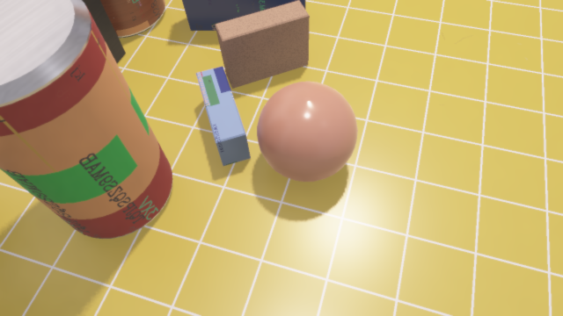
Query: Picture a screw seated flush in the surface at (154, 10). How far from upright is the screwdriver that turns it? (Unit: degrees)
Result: 90 deg
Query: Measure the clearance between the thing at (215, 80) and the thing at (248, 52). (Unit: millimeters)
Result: 4 mm
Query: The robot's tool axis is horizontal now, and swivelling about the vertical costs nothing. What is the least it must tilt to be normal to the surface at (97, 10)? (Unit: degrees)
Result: 0 deg
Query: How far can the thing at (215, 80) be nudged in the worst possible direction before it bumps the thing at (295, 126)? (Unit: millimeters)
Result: 7 mm
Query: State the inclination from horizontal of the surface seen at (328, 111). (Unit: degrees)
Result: 24 deg
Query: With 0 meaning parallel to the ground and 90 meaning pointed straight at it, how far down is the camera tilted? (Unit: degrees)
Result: 58 deg
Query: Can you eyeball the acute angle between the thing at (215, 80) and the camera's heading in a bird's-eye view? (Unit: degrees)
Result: 14 deg
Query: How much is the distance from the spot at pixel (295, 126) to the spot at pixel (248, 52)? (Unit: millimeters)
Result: 87 mm
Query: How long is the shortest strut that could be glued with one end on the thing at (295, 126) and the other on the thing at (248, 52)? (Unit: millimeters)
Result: 45 mm
